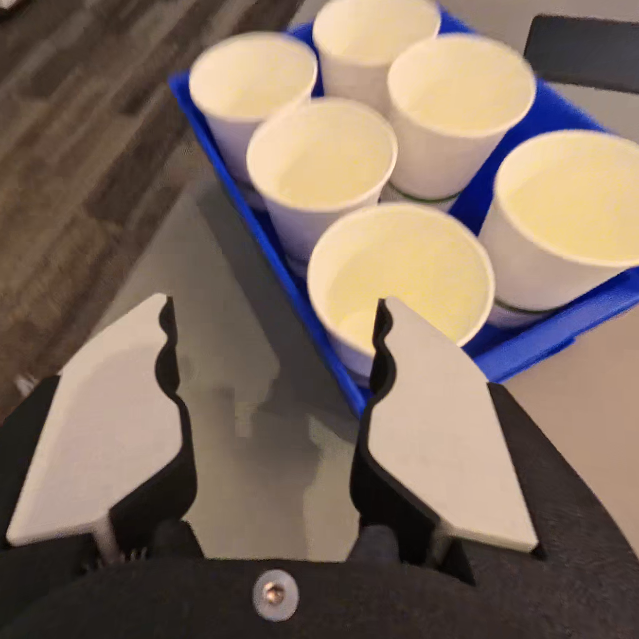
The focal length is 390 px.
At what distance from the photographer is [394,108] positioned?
0.808ft

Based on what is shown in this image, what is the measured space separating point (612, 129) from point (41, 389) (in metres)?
0.491

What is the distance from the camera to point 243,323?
310 mm

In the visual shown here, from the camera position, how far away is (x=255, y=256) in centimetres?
33.7

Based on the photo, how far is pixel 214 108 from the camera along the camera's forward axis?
27.7 cm

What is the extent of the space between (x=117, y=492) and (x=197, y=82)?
0.295 metres

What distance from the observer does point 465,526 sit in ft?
0.211

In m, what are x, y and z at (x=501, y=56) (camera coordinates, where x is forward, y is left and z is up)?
(0.270, -0.115, 0.172)

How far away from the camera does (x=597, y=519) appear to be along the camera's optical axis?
0.068m

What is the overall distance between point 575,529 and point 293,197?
9.17 inches

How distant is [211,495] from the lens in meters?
0.256

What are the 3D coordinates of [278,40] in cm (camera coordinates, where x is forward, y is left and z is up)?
(28.1, 3.3, 20.2)

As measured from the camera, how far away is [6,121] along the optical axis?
1525mm

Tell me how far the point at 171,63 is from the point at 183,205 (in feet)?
5.664

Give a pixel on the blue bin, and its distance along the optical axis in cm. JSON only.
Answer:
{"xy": [601, 308], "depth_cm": 25.9}
